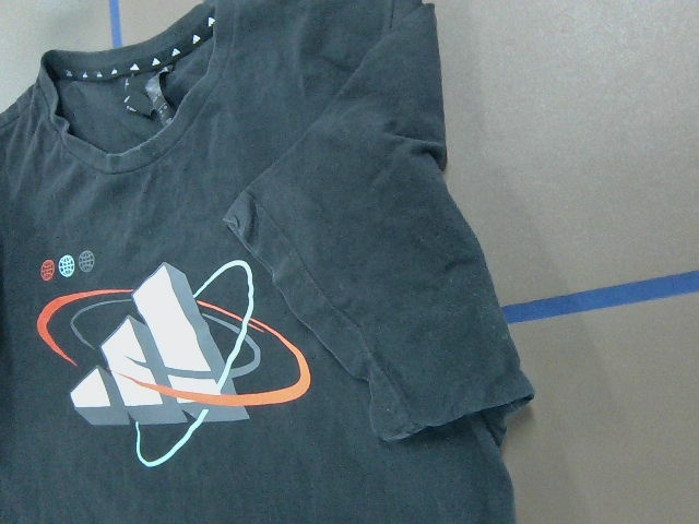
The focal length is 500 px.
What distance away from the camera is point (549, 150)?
27.0 centimetres

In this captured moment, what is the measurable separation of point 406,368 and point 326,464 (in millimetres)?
89

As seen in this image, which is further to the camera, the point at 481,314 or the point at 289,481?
the point at 289,481

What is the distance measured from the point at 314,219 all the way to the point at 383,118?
7.2 centimetres

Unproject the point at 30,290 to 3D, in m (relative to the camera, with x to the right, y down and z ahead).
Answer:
(-0.272, 0.026, 0.427)

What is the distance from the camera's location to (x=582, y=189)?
0.858 feet

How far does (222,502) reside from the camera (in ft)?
1.082

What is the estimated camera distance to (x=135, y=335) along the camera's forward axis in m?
0.376

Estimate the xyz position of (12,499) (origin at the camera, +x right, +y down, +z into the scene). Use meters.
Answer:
(-0.278, 0.197, 0.412)

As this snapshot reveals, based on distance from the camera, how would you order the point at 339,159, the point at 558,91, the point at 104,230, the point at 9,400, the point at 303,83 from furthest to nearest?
1. the point at 9,400
2. the point at 104,230
3. the point at 303,83
4. the point at 339,159
5. the point at 558,91

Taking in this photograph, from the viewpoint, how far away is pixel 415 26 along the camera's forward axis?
0.287 m

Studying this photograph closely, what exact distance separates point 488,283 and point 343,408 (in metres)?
0.116

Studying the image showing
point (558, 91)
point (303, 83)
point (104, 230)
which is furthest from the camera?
point (104, 230)

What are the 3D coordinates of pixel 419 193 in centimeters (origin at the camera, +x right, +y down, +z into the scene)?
(3.7, -3.5, 26.7)

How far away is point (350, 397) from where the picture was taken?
29.6 centimetres

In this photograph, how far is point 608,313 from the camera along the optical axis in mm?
251

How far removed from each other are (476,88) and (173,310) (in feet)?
0.825

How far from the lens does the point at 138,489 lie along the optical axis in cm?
36.1

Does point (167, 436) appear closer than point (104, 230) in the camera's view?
Yes

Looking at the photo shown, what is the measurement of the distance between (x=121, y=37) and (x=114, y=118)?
0.071m

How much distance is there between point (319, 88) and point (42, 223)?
0.898 ft

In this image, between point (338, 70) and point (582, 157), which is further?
point (338, 70)

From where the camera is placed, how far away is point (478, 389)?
0.239 metres
